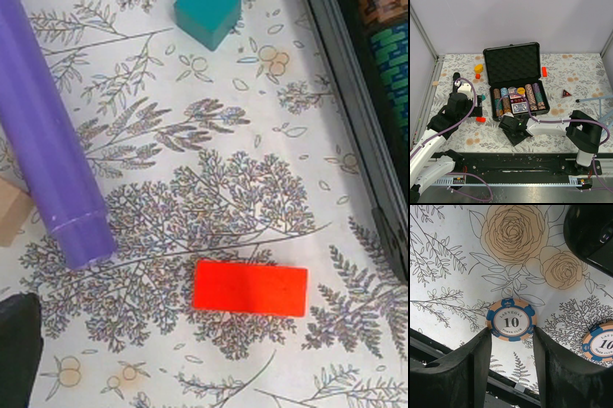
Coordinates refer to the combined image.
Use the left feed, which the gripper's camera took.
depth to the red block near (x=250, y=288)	31 cm
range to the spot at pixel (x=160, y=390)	32 cm
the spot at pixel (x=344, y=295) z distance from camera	32 cm
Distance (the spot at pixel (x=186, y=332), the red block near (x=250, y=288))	4 cm
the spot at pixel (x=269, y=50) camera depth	34 cm
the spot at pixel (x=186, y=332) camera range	32 cm
